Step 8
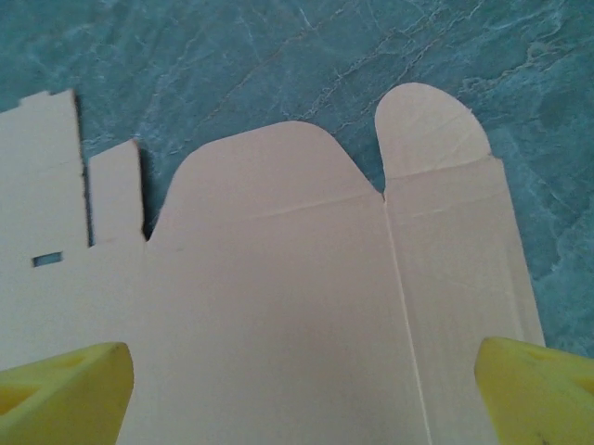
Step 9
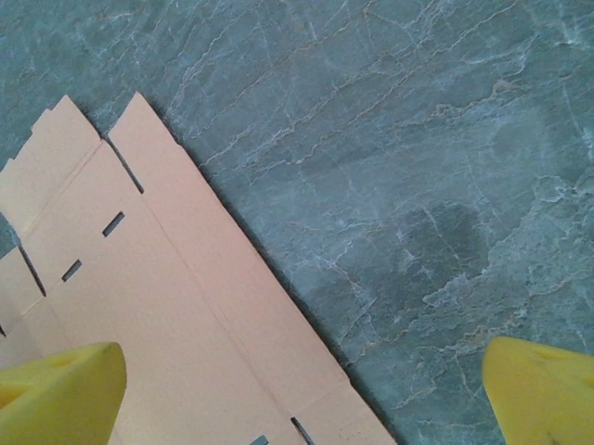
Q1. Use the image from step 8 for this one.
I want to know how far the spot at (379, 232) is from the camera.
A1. 13.5cm

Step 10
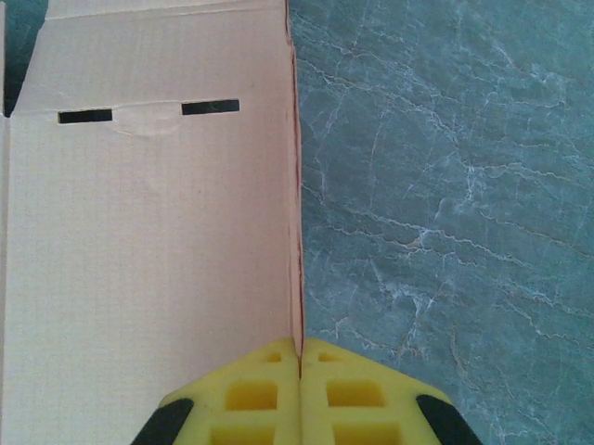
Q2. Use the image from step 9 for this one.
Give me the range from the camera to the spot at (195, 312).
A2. 19.3cm

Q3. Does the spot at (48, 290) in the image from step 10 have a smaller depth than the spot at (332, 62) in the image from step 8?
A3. yes

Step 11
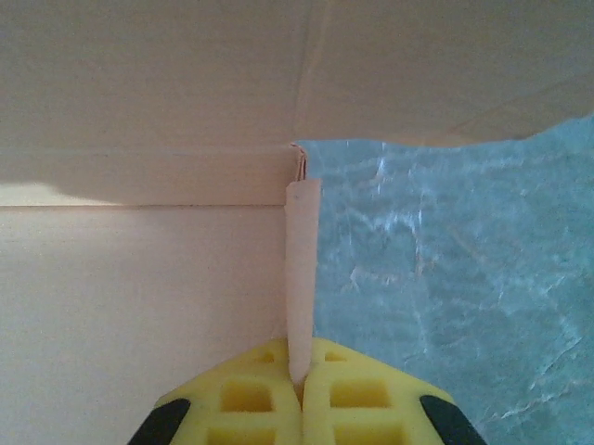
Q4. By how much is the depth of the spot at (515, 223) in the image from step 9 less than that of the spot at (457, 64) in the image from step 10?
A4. 5.3cm

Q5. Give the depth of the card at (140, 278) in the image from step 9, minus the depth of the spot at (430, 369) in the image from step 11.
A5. 5.6cm

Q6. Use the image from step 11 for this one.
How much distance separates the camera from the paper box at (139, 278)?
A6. 15.0cm

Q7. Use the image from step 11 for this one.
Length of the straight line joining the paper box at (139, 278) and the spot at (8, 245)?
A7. 5.7cm

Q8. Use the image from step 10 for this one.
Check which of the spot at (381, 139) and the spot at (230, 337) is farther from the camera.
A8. the spot at (381, 139)

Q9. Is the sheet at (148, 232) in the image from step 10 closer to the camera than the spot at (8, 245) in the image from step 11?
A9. yes

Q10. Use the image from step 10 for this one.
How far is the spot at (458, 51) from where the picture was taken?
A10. 19.7cm

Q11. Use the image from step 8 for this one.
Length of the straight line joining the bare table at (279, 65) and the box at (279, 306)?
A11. 10.1cm

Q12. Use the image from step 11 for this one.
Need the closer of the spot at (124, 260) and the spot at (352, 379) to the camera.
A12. the spot at (352, 379)

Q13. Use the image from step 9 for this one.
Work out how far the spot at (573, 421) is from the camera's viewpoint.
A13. 6.5cm

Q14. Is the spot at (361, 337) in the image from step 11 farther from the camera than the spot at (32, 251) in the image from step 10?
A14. yes

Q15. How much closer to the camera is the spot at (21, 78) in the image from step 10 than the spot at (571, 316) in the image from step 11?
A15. 2.9cm

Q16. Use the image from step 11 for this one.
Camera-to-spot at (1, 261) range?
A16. 14.9cm

